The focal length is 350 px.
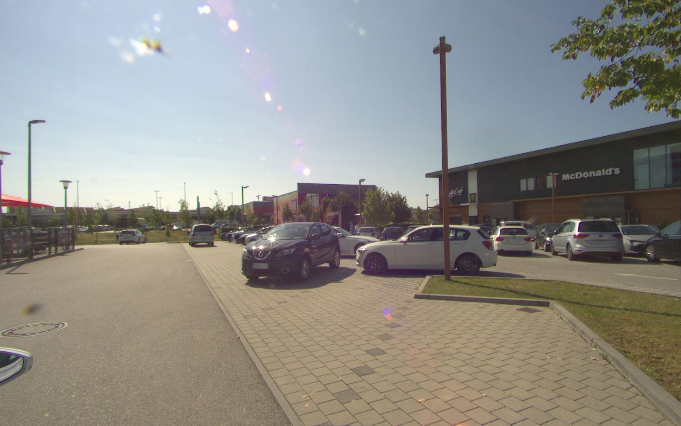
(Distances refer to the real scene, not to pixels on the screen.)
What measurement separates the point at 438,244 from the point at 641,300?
15.2ft

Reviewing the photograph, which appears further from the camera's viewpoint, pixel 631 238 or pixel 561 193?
pixel 561 193

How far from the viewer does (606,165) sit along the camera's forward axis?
34.8 metres

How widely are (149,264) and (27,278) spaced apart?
4.42 m

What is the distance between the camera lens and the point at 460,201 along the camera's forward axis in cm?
5232

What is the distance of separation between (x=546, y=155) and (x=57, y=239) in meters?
44.0

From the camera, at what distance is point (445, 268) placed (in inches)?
395

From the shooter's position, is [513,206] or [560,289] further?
[513,206]

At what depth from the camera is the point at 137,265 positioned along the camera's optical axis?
43.6 feet

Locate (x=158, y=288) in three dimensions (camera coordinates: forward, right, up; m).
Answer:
(8.47, -4.44, -1.62)

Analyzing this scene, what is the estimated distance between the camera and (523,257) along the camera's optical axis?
52.1 feet

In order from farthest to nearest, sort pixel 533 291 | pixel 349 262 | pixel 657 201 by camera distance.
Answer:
pixel 657 201, pixel 349 262, pixel 533 291

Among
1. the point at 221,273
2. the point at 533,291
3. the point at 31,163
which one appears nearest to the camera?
the point at 533,291

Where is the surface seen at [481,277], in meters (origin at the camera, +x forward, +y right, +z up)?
(9.32, 3.76, -1.50)

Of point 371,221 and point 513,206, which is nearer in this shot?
point 371,221

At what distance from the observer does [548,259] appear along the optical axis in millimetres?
15235

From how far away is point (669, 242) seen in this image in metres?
12.1

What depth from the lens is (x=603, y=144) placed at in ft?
112

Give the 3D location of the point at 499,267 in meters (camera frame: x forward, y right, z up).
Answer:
(12.10, 5.52, -1.60)

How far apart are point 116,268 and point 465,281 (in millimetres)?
11738

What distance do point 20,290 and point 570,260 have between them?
1834cm

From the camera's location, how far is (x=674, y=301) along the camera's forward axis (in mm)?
6374

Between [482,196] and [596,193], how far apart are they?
14508mm
